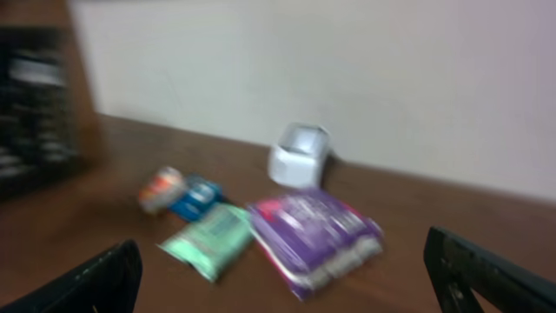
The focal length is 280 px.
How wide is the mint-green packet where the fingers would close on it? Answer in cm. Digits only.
6.9
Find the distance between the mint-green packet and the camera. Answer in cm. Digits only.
34.9
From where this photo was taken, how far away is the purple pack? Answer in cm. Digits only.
31.4
